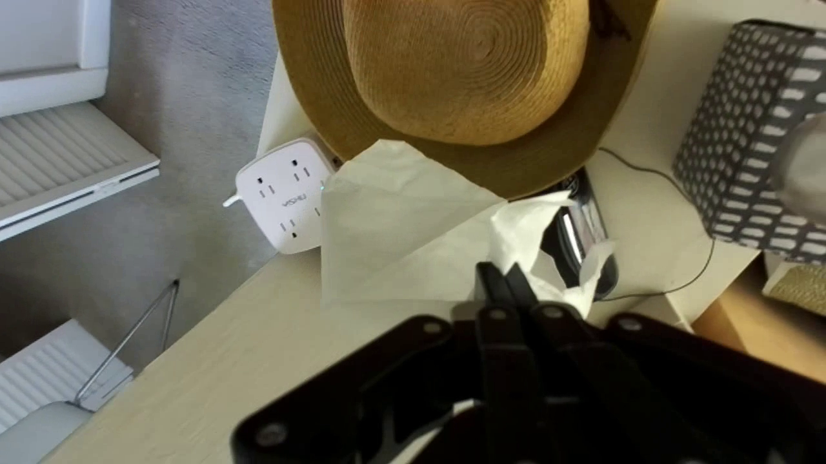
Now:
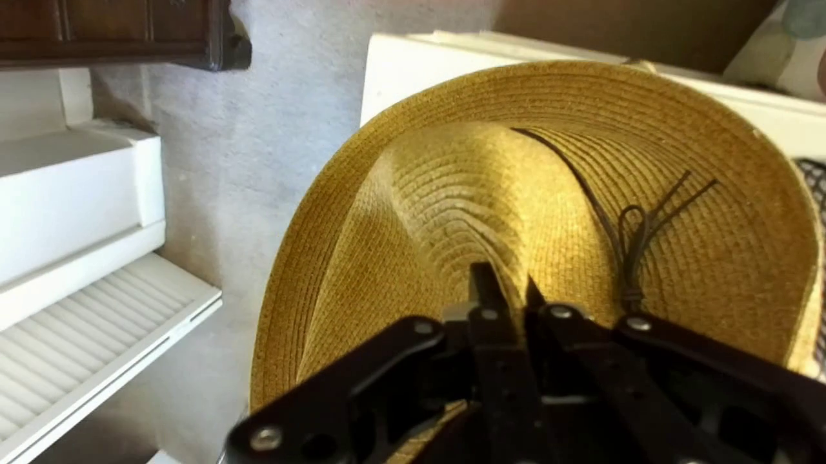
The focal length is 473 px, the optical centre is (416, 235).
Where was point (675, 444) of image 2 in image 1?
on the gripper
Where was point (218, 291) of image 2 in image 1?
[156, 159]
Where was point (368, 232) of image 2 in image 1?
out of view
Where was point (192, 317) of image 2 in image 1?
[123, 178]
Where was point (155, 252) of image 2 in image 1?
[91, 103]
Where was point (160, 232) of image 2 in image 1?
[100, 81]
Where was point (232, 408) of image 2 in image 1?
[154, 287]
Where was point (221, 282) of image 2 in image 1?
[160, 150]
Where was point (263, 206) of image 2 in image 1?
[217, 73]
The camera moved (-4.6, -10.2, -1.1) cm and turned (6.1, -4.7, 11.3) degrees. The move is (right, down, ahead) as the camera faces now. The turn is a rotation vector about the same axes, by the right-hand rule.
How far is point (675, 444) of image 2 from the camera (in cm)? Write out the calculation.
Same point in image 1: it moves with the camera, so can't triangulate
Estimated depth ≈ 7.4 cm
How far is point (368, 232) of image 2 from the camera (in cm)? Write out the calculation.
Same point in image 1: out of view, so can't triangulate
Estimated depth ≈ 22.7 cm
